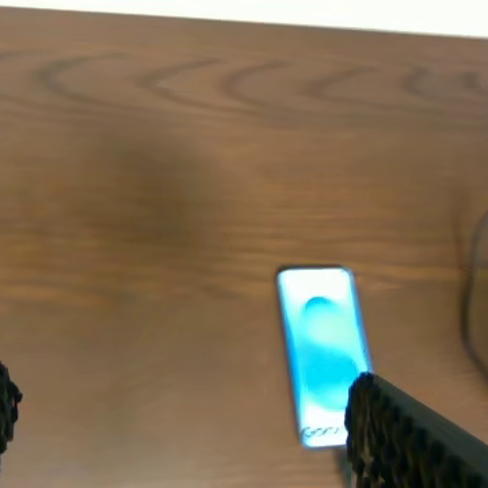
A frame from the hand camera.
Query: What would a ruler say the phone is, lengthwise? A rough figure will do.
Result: 159 mm.
